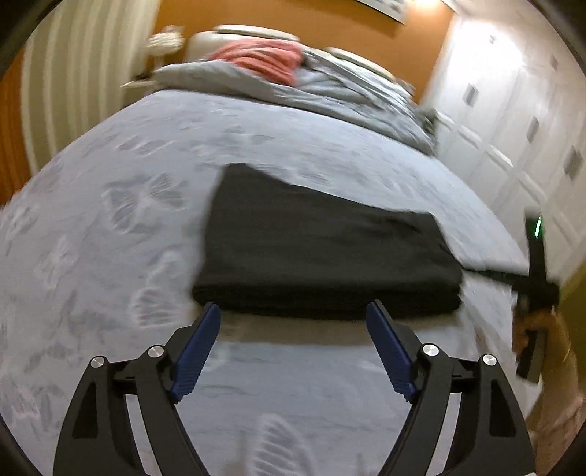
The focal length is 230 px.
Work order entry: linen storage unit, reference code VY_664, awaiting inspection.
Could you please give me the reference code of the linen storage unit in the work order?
VY_664
which one is more distant the pink blanket seen at <264, 60> or the surface at <110, 225>
That's the pink blanket seen at <264, 60>.
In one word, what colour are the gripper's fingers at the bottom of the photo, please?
Black
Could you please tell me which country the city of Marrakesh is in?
Morocco
Which is closer: the grey bedspread seen at <109, 190>, the rumpled grey duvet seen at <311, 87>?
Should be the grey bedspread.
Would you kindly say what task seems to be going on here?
Folding clothes
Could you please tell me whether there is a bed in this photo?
Yes, there is
